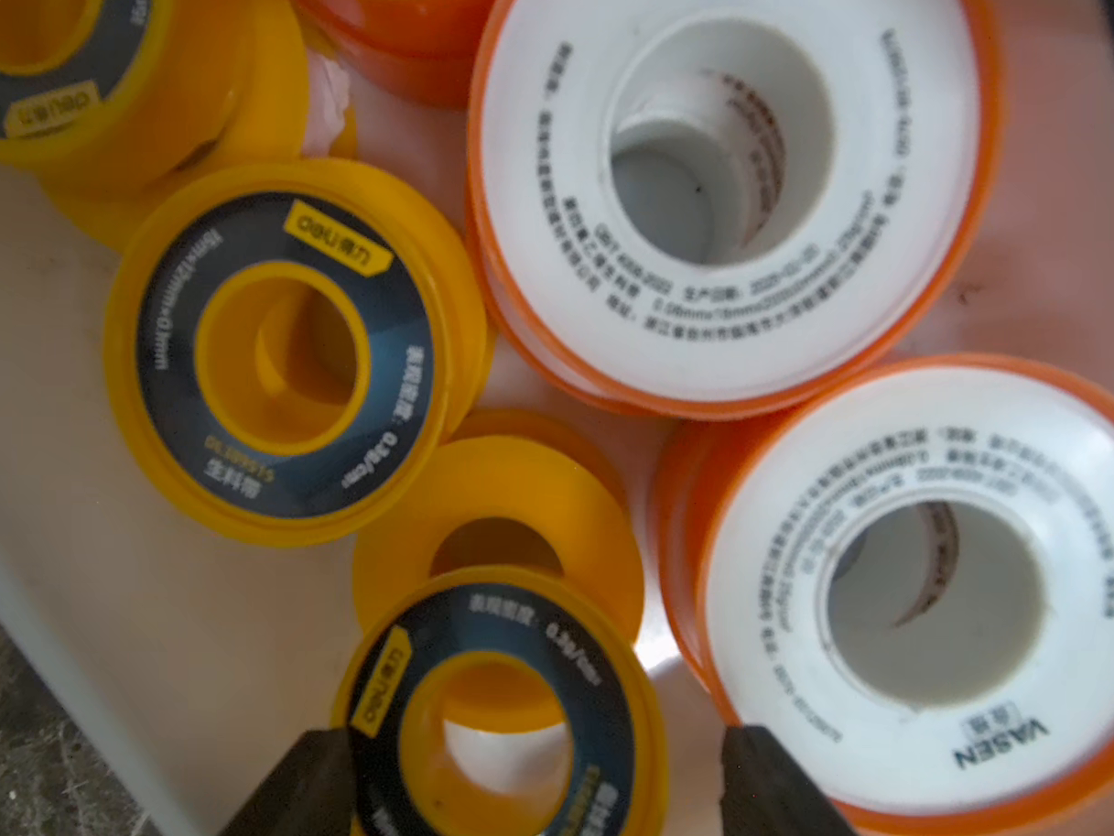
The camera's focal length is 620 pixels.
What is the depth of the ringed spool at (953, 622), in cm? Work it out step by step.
Actual span ≈ 7.1 cm
Opposite edges: (878, 369), (1015, 831)
Apparent span = √((1015 − 878)² + (831 − 369)²) = 482 px
Distance = focal length × actual span ÷ apparent span = 620 × 7.1 ÷ 482 = 9.1 cm
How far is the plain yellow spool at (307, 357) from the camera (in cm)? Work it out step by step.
Actual span ≈ 5.7 cm
Opposite edges: (142, 226), (431, 456)
Apparent span = √((431 − 142)² + (456 − 226)²) = 369 px
Distance = focal length × actual span ÷ apparent span = 620 × 5.7 ÷ 369 = 9.6 cm
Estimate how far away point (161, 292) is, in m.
0.099
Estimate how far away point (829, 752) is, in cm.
9.8
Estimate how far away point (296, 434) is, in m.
0.102
